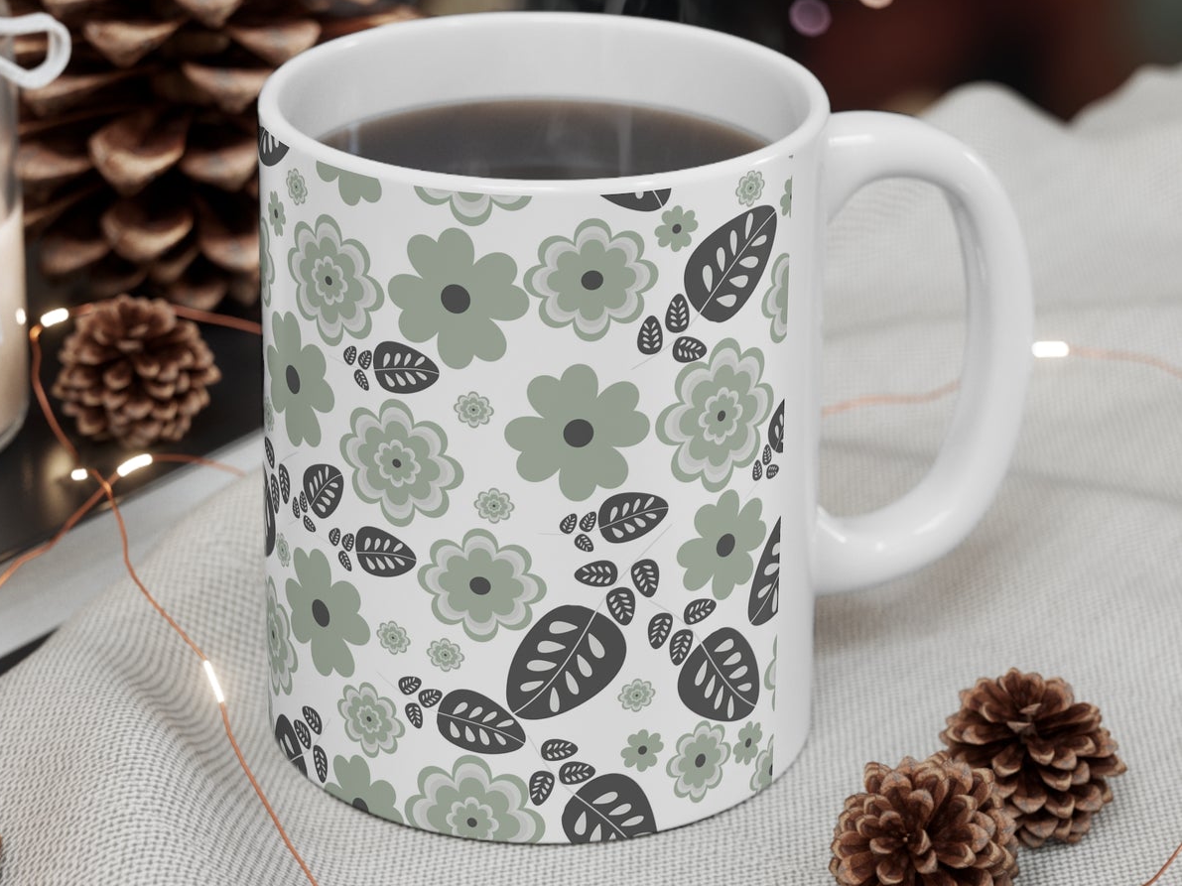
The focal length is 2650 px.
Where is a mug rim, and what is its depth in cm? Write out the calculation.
Position in the image: (507, 23)
Edges: (262, 100), (825, 100)
Size in the image = 825 − 262 = 563 px
True size ≈ 8.2 cm
Depth = focal length × true size / size in the image = 2650 × 8.2 / 563 = 38.6 cm
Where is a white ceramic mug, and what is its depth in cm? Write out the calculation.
Position in the image: (576, 432)
Edges: (478, 833), (673, 25)
Size in the image = √((673 − 478)² + (833 − 25)²) = 831 px
True size ≈ 11.9 cm
Depth = focal length × true size / size in the image = 2650 × 11.9 / 831 = 37.9 cm
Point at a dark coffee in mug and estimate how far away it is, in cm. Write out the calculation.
Position in the image: (541, 138)
Edges: (322, 138), (760, 142)
Size in the image = √((760 − 322)² + (142 − 138)²) = 438 px
True size ≈ 6.8 cm
Depth = focal length × true size / size in the image = 2650 × 6.8 / 438 = 41.1 cm
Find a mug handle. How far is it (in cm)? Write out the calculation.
Position in the image: (982, 360)
Edges: (930, 563), (943, 132)
Size in the image = √((943 − 930)² + (563 − 132)²) = 431 px
True size ≈ 6.7 cm
Depth = focal length × true size / size in the image = 2650 × 6.7 / 431 = 41.2 cm
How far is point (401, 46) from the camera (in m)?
0.41
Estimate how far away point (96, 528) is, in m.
0.49
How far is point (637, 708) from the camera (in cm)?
38.2
